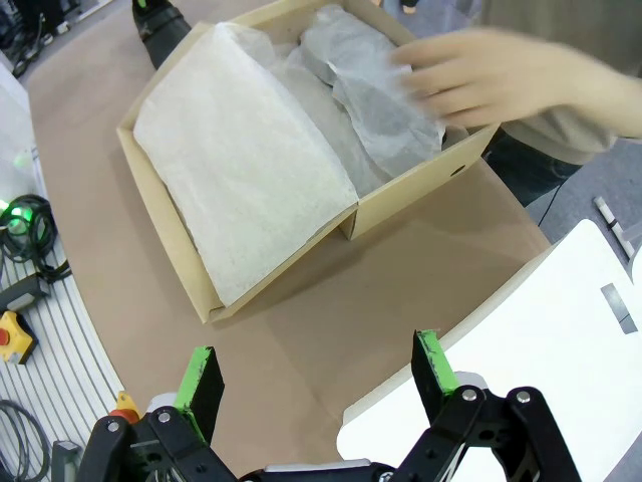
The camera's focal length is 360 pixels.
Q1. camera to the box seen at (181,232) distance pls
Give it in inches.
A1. 18.1 inches.

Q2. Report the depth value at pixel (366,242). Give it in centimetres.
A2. 45.8 centimetres.

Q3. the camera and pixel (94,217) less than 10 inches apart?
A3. No.

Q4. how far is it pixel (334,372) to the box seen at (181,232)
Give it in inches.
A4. 10.5 inches.

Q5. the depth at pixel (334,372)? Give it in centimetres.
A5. 41.2 centimetres.

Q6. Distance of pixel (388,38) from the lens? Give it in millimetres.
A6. 443 millimetres.

